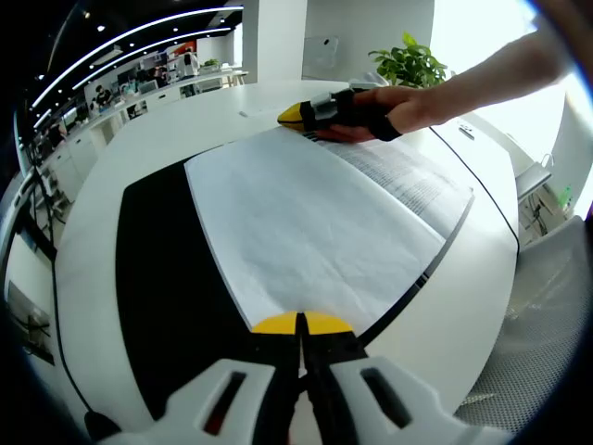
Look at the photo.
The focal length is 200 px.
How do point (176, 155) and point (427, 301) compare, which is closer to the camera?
Point (427, 301) is closest.
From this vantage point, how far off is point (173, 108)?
Around 53.3 cm.
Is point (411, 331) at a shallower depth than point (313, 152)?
yes
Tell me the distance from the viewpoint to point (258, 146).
It's about 26.7 cm away.
